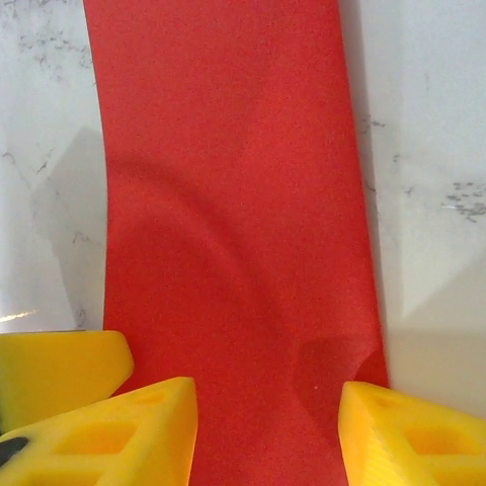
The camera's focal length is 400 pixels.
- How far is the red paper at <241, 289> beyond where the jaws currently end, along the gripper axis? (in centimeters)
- Still 2.4 cm.
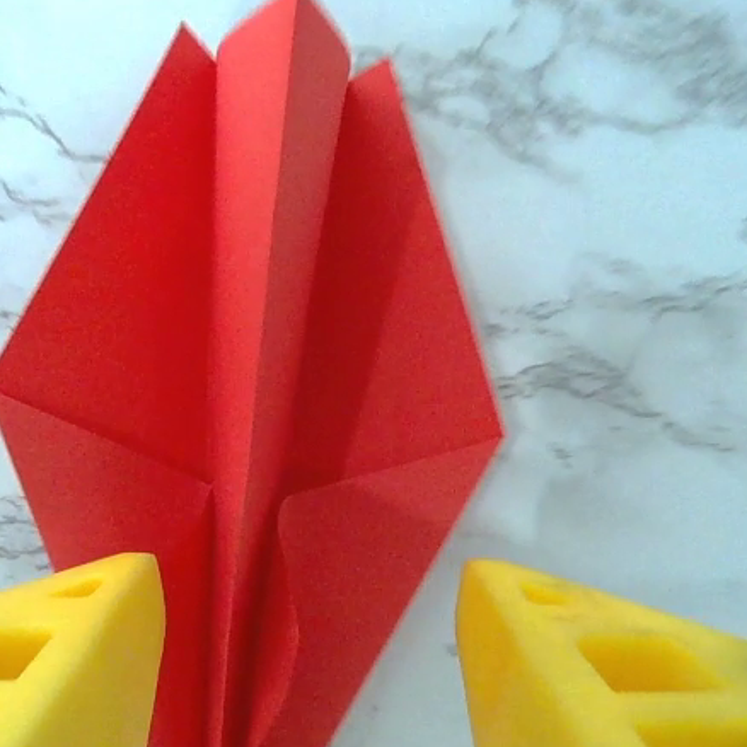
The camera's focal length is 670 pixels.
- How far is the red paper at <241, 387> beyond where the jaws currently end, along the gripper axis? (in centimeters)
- Still 5.5 cm.
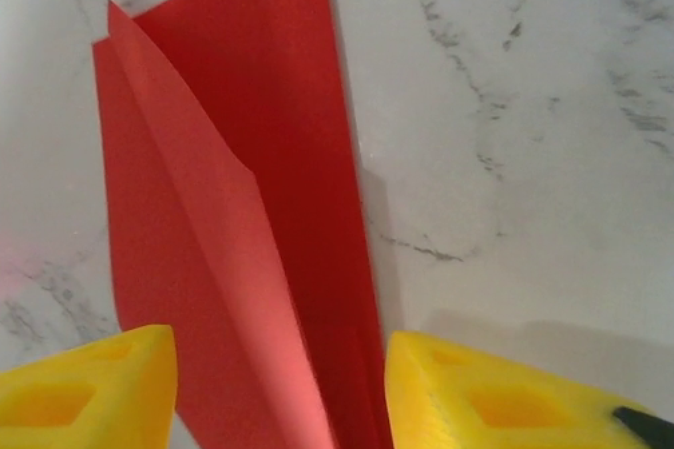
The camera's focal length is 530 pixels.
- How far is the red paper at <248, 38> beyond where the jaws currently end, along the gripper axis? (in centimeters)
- Still 7.6 cm.
